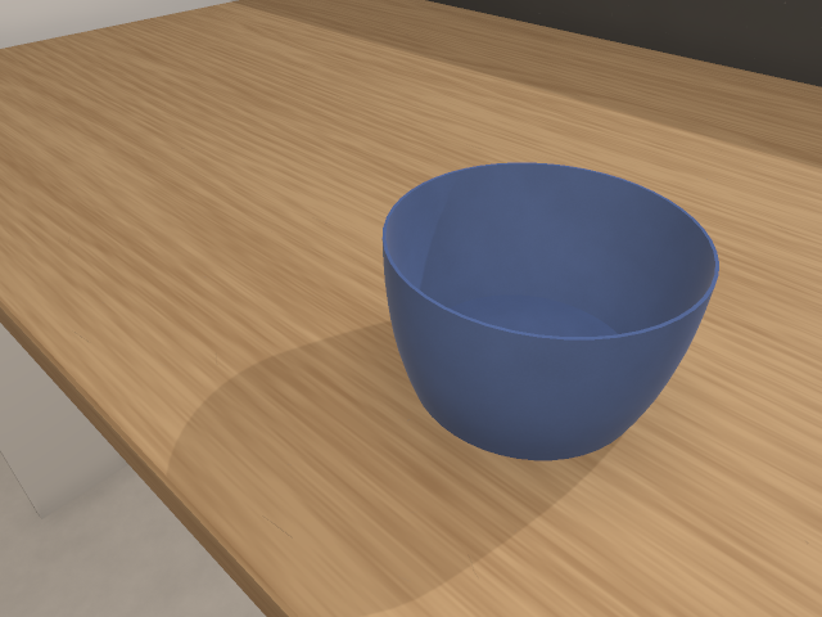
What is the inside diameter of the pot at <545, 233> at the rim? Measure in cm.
14

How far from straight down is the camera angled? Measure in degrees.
52

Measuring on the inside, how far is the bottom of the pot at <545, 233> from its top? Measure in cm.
8

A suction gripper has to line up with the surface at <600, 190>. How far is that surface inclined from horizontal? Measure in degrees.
89

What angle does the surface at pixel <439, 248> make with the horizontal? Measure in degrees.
82

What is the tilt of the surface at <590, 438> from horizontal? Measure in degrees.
75

